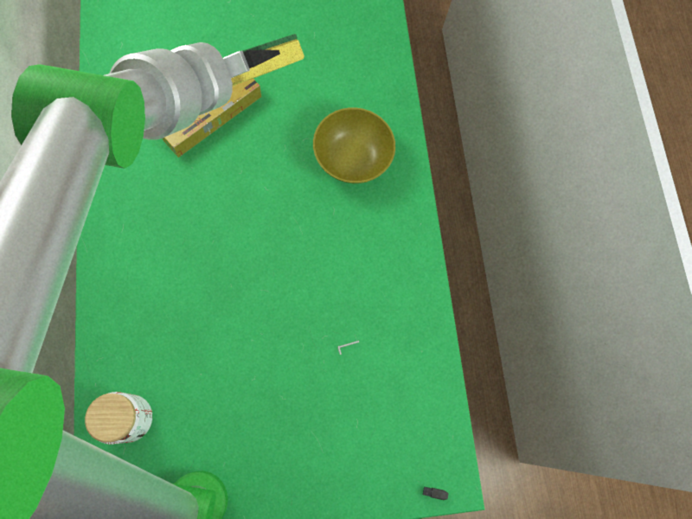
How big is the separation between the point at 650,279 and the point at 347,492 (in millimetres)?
592

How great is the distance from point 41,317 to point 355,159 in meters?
0.794

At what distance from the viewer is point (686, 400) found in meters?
0.889

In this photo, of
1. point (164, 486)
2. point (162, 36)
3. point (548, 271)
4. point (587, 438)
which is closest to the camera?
point (164, 486)

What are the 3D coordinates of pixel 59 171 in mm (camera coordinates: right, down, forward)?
(-165, -50, 335)

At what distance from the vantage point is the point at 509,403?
1659 mm

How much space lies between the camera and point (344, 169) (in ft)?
3.329

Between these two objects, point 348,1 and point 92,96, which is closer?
point 92,96

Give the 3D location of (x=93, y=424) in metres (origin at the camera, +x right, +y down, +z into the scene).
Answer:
(-0.341, 0.223, 0.789)

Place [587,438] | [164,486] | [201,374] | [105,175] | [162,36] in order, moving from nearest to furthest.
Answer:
1. [164,486]
2. [201,374]
3. [105,175]
4. [162,36]
5. [587,438]

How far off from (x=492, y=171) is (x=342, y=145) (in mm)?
737

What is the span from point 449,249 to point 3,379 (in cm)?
163.2

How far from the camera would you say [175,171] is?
99.9cm

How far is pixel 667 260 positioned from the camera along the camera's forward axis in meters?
0.905

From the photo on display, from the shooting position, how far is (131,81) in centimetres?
42.4

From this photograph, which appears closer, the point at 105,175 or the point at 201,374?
the point at 201,374

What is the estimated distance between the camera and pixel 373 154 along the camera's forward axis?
1025mm

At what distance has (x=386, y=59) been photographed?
108.6 cm

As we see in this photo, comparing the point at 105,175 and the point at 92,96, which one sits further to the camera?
the point at 105,175

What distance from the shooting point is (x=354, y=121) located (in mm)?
1019

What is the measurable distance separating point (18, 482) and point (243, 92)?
0.870 m

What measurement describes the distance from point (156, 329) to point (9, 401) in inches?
29.33

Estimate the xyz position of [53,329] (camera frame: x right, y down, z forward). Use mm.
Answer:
(-533, 128, 1062)
